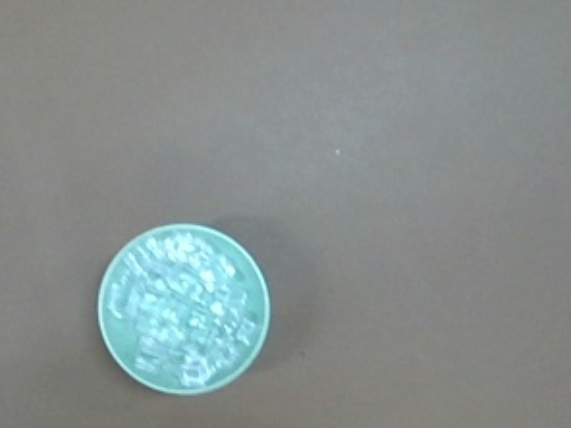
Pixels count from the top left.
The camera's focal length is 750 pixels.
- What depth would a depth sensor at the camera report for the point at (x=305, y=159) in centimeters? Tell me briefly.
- About 64.0 cm.
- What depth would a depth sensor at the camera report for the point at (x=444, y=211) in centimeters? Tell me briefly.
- About 64.7 cm.
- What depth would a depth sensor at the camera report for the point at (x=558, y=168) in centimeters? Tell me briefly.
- About 65.3 cm.
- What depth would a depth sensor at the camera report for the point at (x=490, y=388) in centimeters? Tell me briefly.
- About 64.9 cm.
